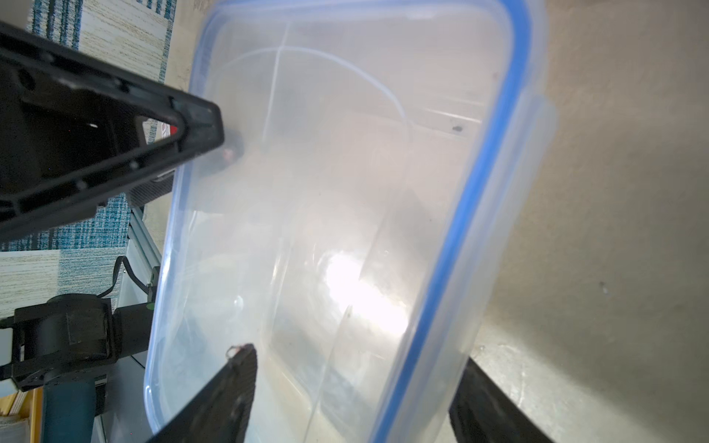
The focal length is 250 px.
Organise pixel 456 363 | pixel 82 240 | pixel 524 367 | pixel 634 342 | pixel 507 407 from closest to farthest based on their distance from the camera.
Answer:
pixel 507 407 < pixel 456 363 < pixel 634 342 < pixel 524 367 < pixel 82 240

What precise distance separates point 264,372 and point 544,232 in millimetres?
212

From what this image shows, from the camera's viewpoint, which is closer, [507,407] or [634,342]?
[507,407]

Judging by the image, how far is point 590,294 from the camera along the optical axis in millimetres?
117

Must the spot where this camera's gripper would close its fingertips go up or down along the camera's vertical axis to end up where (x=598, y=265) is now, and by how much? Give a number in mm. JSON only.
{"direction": "up", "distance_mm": 31}

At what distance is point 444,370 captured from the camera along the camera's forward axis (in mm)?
131

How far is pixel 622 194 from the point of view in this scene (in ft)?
0.368

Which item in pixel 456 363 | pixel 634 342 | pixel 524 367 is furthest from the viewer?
pixel 524 367

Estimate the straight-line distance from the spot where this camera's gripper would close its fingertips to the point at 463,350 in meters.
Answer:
0.086

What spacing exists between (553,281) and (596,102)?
0.271ft

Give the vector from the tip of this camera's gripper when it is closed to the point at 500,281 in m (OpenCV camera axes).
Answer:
(0.083, -0.018, 0.044)

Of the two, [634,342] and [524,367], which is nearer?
[634,342]

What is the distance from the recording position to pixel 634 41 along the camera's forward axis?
0.112 m

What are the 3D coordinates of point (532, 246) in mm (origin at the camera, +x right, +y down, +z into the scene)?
(96, 13, 131)

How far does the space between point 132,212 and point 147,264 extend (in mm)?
161

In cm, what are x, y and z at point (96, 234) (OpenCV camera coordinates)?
(-53.4, 3.0, 52.5)

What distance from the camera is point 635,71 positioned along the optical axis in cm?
11.2

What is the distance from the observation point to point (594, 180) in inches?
4.64

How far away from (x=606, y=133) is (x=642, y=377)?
10.0 centimetres

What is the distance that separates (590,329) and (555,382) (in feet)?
0.096

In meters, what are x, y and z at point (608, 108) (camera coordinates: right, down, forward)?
(0.120, -0.048, 0.116)

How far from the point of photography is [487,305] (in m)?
0.142

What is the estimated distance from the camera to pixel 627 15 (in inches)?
4.50

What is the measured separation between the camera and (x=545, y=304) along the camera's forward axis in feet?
0.415

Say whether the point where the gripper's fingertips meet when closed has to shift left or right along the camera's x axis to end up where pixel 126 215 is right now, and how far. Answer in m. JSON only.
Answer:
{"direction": "left", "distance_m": 0.490}

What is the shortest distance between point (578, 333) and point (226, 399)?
0.498ft

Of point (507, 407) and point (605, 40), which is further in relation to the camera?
point (605, 40)
